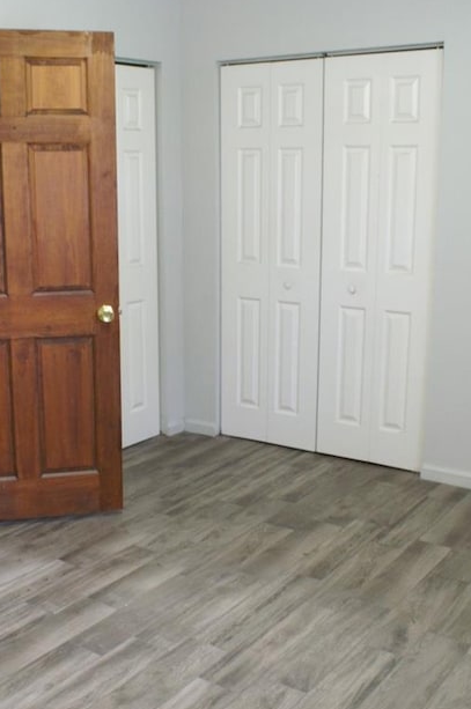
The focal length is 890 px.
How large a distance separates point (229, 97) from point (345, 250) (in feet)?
3.35

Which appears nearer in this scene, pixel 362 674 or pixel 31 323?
pixel 362 674

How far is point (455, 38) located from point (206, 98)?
1.35 meters

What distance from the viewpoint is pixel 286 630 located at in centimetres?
288

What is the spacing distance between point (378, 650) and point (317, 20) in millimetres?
2907

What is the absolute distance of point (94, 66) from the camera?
11.6 ft

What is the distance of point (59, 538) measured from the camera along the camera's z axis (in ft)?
11.7

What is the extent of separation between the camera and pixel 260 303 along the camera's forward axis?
4727 millimetres

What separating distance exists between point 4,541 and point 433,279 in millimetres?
2235

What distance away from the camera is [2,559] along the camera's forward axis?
3.37 meters

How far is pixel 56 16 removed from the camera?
3.97 m

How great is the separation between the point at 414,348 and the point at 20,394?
187 centimetres

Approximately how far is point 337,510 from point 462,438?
2.36 feet

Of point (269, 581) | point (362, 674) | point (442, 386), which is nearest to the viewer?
point (362, 674)

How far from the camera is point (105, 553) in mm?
3432

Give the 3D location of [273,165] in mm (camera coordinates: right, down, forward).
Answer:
(191, -954, 4529)

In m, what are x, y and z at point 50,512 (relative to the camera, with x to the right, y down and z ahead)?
(-0.80, 0.68, 3.75)

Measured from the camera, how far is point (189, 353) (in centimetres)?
501

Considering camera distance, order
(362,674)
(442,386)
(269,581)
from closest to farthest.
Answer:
1. (362,674)
2. (269,581)
3. (442,386)

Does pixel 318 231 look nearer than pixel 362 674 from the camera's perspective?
No

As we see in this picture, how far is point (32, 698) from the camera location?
248 centimetres

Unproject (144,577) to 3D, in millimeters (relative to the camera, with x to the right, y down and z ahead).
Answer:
(-337, 823, 3230)

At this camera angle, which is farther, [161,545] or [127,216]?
[127,216]
